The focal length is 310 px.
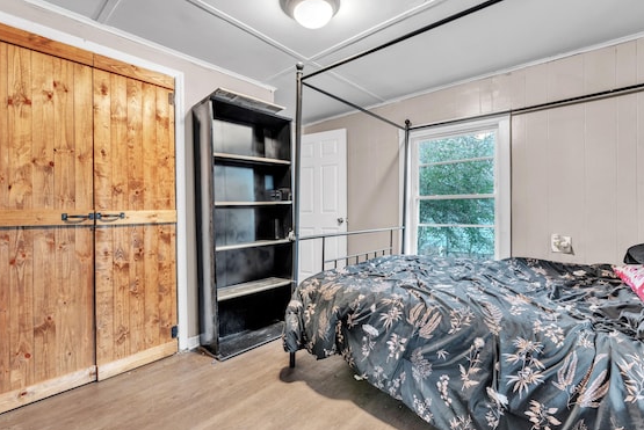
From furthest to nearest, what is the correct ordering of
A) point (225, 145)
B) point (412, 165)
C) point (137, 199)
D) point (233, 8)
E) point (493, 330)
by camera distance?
1. point (412, 165)
2. point (225, 145)
3. point (137, 199)
4. point (233, 8)
5. point (493, 330)

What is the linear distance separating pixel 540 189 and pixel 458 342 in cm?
191

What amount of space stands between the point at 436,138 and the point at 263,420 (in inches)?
113

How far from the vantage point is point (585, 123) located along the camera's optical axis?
227 centimetres

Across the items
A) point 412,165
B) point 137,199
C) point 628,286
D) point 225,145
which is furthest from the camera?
point 412,165

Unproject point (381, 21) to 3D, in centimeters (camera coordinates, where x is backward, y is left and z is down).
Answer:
(-201, -40, -130)

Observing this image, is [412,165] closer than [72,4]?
No

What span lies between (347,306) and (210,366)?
123 centimetres

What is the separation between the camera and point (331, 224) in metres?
3.67

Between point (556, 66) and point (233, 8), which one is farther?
point (556, 66)

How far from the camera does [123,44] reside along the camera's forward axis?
226 centimetres

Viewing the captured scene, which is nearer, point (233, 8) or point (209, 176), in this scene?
point (233, 8)

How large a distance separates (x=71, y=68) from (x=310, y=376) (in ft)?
8.24

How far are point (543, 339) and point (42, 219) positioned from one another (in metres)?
2.66

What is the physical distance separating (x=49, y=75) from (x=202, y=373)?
211 centimetres

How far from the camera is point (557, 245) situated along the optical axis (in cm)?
241

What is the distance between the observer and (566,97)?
2341 mm

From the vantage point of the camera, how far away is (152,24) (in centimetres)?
214

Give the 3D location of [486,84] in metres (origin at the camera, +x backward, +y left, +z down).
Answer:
(-2.76, -1.55, -1.23)

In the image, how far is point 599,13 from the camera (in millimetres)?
1841

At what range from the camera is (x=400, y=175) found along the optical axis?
3.38 m

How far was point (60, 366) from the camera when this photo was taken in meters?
2.01

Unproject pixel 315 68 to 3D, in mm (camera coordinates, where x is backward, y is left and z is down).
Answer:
(-2734, 52, -1310)
